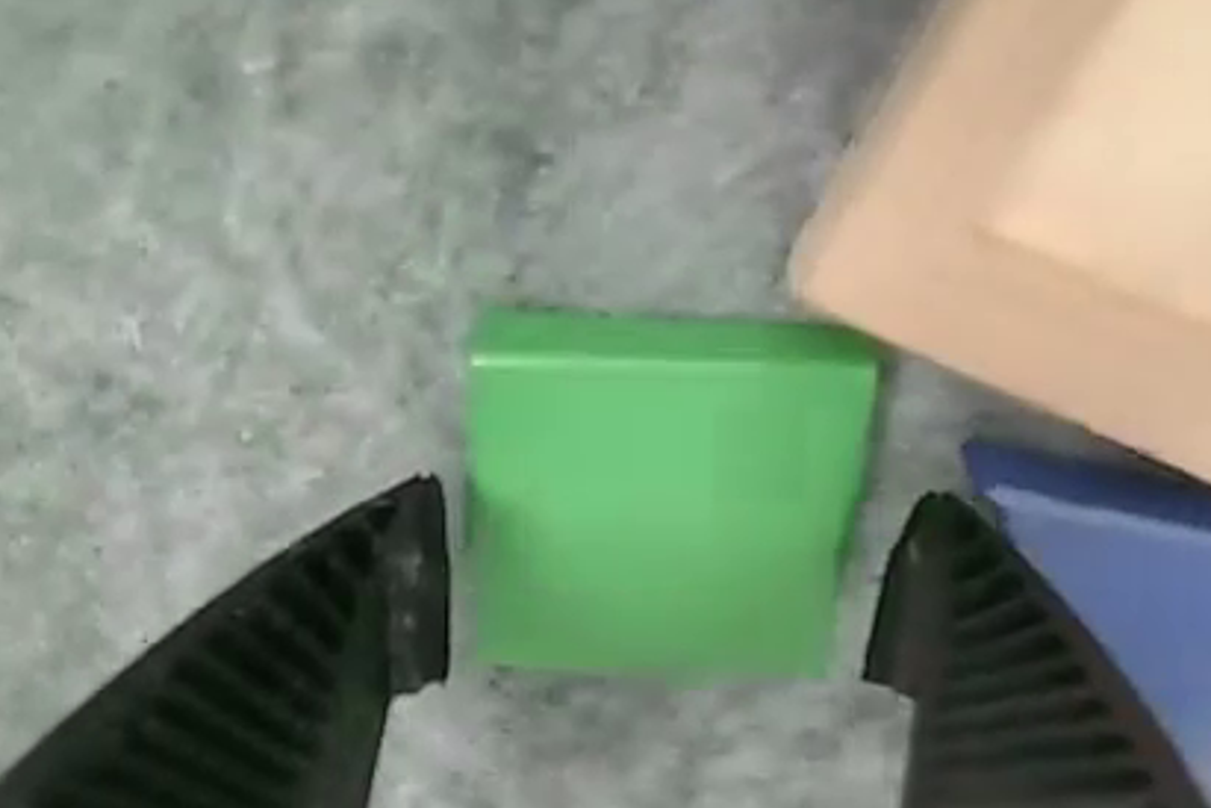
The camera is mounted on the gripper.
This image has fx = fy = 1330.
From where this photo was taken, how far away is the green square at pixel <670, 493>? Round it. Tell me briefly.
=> Roughly 5 inches.
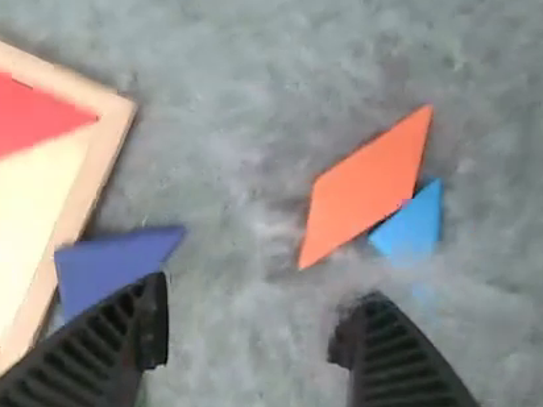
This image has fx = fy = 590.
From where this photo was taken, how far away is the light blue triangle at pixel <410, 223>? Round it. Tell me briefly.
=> Roughly 9 inches.
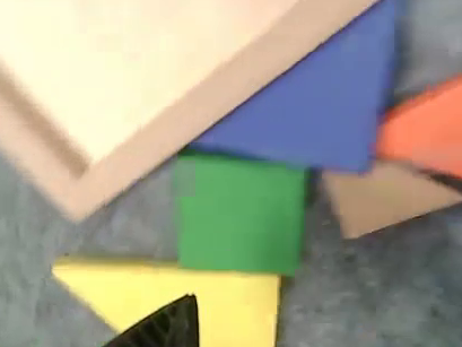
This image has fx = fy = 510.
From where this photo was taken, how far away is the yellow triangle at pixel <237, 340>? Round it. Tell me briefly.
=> Roughly 7 inches.
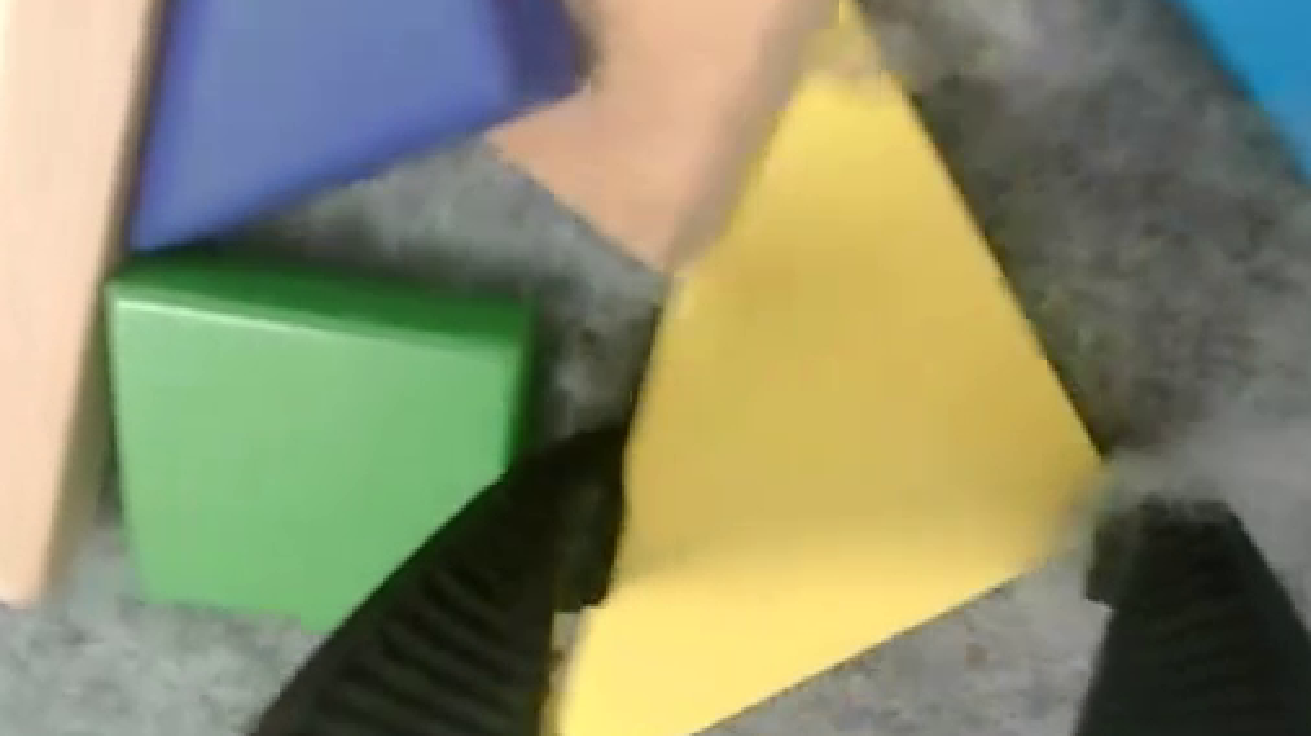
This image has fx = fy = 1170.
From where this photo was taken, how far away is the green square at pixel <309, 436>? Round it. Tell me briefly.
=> Roughly 4 inches.
